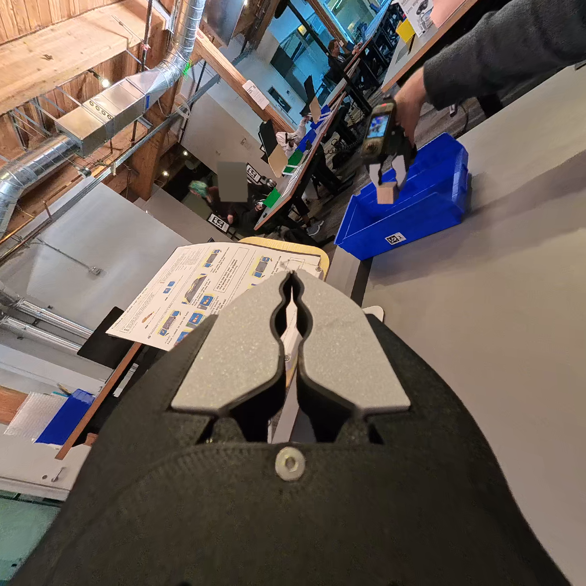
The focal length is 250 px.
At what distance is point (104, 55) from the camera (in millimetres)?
2794

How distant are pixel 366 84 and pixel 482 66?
5.865 meters

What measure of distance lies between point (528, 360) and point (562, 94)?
0.566 m

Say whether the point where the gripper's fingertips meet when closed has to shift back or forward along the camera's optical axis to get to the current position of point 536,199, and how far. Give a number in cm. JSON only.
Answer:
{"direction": "forward", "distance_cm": 27.0}

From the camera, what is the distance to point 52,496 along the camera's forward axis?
265.2 cm

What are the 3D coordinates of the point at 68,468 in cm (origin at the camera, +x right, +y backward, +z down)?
(-255.5, -279.4, 200.0)

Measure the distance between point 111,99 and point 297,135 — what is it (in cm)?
225.8

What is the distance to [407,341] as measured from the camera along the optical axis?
0.454 meters

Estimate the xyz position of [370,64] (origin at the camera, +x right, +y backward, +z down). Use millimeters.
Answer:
(1448, -4619, -4286)

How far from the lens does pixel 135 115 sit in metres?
3.228

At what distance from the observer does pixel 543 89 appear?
0.535 metres

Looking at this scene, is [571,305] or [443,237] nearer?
[571,305]

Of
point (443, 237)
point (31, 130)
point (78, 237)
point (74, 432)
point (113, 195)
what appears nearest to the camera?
point (443, 237)

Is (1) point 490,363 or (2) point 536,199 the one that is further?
(2) point 536,199

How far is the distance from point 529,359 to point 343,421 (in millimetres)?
373

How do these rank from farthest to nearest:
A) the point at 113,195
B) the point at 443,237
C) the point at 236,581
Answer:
the point at 113,195 > the point at 443,237 > the point at 236,581

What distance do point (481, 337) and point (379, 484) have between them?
0.412m

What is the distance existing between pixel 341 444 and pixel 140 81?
4.595 meters

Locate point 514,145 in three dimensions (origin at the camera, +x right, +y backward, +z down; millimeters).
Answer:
(462, -513, -308)

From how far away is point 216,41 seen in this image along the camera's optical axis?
427.1 cm

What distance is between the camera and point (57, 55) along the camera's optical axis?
248.9 cm

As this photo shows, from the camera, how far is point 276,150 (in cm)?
266.5

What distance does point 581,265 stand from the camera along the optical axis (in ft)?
1.039

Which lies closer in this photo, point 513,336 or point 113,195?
point 513,336

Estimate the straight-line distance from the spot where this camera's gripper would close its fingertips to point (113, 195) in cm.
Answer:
533.8

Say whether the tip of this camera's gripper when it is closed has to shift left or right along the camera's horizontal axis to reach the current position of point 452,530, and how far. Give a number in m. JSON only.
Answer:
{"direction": "right", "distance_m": 0.026}

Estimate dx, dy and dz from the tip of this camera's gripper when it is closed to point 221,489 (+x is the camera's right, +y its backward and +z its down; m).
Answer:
(-0.013, 0.097, 0.047)
